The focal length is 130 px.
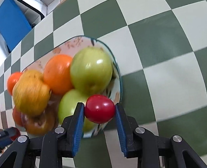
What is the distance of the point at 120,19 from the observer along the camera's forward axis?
188mm

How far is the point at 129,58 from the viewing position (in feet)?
0.586

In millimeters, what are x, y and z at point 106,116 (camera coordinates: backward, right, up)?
(-112, 3, -29)

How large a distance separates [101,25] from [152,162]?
0.209 meters

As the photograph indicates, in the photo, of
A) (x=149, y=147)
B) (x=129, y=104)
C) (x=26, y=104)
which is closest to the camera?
(x=149, y=147)

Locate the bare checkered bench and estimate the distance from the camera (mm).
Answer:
(171,41), 151 mm

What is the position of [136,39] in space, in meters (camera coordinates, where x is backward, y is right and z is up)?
(-0.175, 0.049, 0.065)

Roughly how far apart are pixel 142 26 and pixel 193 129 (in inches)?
6.59

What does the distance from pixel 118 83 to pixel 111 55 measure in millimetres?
38

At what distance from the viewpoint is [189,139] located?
0.130 meters

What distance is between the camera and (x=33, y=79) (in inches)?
6.15

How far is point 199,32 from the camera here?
13.1 cm

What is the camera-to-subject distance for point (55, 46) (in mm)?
251

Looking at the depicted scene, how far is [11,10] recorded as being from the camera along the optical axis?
606 millimetres

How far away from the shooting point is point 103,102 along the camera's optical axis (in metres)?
0.114

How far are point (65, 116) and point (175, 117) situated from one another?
0.142 metres

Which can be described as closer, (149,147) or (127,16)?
(149,147)

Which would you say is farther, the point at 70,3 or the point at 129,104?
the point at 70,3
